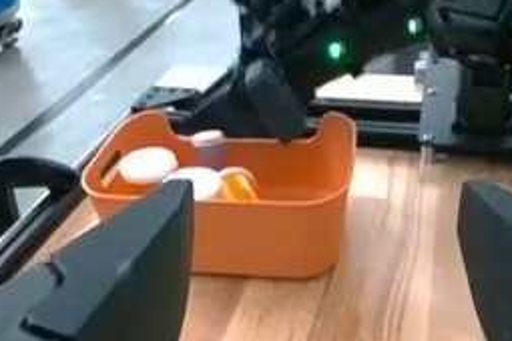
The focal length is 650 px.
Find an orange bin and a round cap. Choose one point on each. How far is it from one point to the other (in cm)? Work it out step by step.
Orange bin: pixel (268, 237), depth ≈ 45.7 cm
Round cap: pixel (147, 165), depth ≈ 51.4 cm
Gap across the image ≈ 10.6 cm
Depth gap = 51.4 − 45.7 = 5.7 cm
Distance = √(gap across the image² + depth gap²) = √(10.6² + 5.7²) = 12.0 cm
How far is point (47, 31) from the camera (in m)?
3.678
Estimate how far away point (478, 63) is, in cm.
60.1
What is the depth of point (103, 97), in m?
2.833
